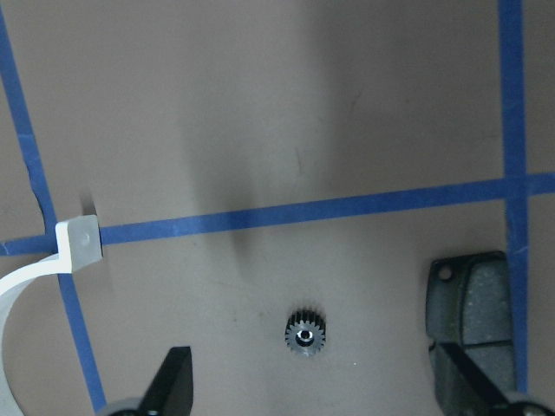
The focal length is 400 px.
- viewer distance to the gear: 21.6 centimeters
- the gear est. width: 2.1 centimeters
